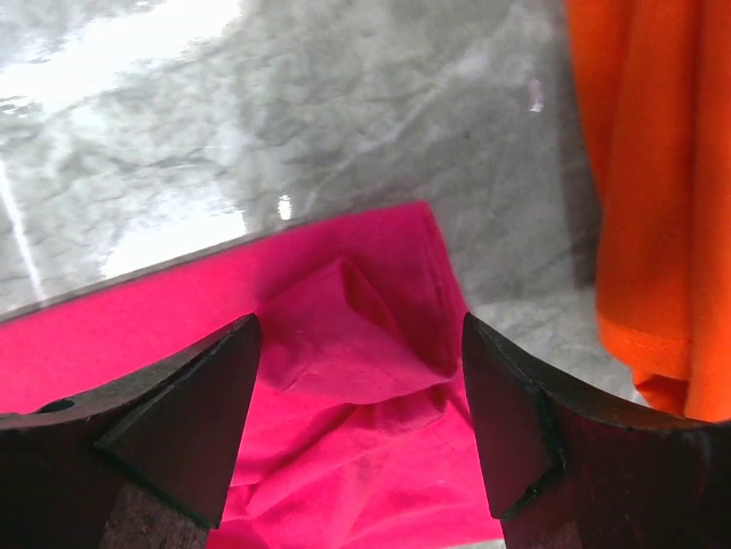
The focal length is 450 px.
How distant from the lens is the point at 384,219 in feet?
0.45

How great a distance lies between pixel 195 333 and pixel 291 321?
0.04 meters

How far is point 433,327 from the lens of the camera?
147 mm

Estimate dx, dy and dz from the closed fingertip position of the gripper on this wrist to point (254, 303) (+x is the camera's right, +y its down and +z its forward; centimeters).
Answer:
(-3.6, -0.8, 0.4)

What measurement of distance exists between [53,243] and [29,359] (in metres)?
0.05

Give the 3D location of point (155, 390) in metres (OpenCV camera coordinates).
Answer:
(-0.042, 0.023, 0.085)

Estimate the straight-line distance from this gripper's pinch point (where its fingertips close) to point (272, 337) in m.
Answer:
0.03

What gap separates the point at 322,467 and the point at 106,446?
125mm

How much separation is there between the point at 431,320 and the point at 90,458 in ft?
0.34

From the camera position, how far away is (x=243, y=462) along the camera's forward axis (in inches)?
7.56

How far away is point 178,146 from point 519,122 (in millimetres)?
99

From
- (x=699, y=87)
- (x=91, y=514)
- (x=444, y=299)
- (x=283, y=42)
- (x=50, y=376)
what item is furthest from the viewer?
(x=50, y=376)

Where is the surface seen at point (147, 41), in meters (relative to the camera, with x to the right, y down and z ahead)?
(-0.059, -0.060, 0.116)

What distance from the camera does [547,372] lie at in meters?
0.10

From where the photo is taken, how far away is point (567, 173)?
137 millimetres

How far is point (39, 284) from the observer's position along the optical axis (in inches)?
5.94

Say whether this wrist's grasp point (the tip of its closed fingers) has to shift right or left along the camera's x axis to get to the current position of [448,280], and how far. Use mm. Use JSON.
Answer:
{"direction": "right", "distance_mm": 29}

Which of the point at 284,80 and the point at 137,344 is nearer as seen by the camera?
the point at 284,80

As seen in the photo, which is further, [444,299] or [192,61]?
[444,299]

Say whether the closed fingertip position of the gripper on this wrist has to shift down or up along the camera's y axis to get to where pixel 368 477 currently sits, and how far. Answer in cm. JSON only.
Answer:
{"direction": "down", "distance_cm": 6.7}

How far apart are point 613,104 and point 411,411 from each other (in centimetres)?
11.4

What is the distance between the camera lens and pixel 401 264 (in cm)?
14.1

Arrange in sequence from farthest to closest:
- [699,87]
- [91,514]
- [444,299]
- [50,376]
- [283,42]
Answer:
[50,376]
[444,299]
[283,42]
[699,87]
[91,514]

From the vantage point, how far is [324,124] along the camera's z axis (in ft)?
0.42

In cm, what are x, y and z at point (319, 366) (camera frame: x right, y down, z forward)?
(-1.8, 3.1, 14.8)

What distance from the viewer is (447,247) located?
0.15m

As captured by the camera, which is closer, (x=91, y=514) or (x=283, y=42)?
(x=91, y=514)
